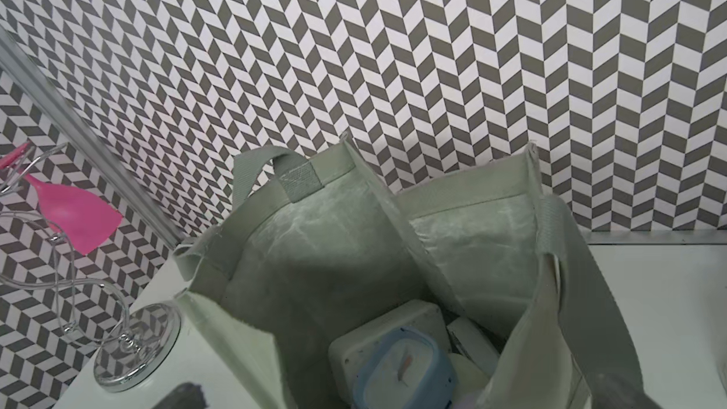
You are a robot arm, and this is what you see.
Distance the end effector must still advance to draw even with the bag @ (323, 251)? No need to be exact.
25 centimeters

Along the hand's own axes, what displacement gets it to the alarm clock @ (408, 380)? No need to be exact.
Right 5 centimeters; down 24 centimeters; forward 18 centimeters

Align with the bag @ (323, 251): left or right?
Left

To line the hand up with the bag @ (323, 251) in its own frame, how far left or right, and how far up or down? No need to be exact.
Left 4 centimeters; down 15 centimeters

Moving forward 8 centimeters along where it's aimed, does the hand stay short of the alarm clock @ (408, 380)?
Yep

